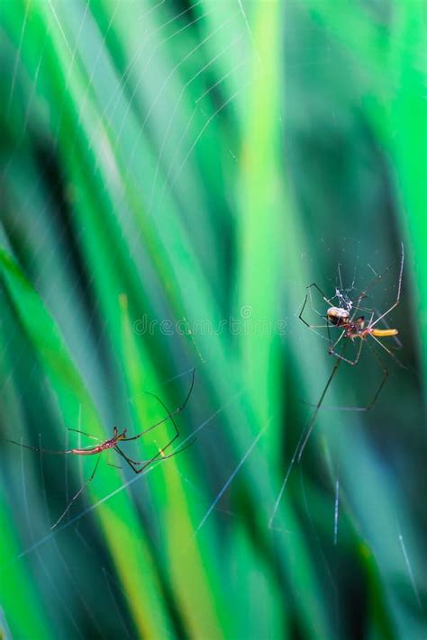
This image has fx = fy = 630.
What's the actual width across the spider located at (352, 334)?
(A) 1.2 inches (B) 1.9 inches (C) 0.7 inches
(C) 0.7 inches
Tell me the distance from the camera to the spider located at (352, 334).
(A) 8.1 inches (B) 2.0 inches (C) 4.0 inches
(C) 4.0 inches
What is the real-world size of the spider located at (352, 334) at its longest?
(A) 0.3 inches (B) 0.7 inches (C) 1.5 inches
(C) 1.5 inches
